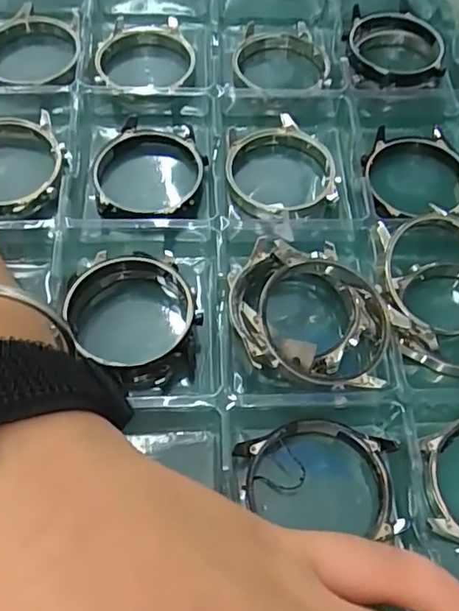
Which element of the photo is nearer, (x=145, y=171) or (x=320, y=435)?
(x=320, y=435)

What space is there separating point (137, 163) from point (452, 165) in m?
0.14

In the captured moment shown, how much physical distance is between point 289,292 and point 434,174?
0.283 feet

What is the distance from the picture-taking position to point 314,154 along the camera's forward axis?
0.833 feet

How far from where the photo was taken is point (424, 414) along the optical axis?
19.3cm

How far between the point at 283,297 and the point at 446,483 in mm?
95

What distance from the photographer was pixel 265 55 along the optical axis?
0.29 meters

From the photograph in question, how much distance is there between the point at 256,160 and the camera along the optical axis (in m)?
0.26

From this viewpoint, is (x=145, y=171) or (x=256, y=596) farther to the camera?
(x=145, y=171)

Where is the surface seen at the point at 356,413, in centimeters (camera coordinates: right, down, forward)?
(4.4, 3.8, 19.2)

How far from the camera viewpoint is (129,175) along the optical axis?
26.1 cm

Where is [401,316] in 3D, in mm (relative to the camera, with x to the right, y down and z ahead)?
(60, 4, 193)

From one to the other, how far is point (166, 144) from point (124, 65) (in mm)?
60

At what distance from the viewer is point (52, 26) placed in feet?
0.94

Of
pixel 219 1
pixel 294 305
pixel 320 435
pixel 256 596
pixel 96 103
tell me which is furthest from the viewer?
pixel 219 1

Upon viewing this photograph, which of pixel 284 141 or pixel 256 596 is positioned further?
pixel 284 141

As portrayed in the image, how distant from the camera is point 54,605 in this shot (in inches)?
3.85

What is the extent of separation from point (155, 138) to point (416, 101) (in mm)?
123

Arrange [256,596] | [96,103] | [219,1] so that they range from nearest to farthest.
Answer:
[256,596]
[96,103]
[219,1]

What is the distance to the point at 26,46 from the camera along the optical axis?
0.950ft

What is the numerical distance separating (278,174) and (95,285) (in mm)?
94

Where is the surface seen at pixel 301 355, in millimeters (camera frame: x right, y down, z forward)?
(24, 17, 182)

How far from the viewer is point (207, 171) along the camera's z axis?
0.25m
